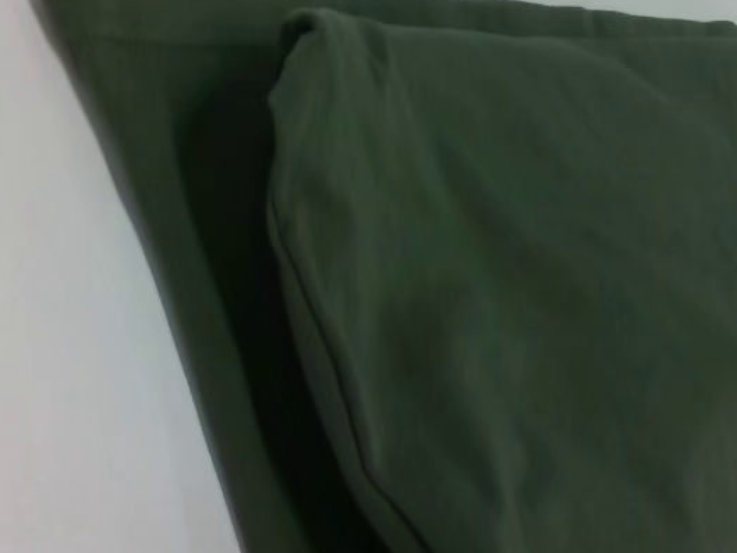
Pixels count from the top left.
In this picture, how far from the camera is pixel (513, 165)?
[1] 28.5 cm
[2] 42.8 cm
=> 1
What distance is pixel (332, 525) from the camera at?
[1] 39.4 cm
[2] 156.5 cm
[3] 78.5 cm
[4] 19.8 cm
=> 4
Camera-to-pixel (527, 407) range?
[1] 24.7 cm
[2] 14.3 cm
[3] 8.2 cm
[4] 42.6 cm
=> 1
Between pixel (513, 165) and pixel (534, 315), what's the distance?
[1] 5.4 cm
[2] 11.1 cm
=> 1
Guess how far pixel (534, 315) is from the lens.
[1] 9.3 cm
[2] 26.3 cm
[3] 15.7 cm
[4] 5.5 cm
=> 2
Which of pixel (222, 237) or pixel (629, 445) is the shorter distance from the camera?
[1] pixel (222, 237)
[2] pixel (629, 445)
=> 1
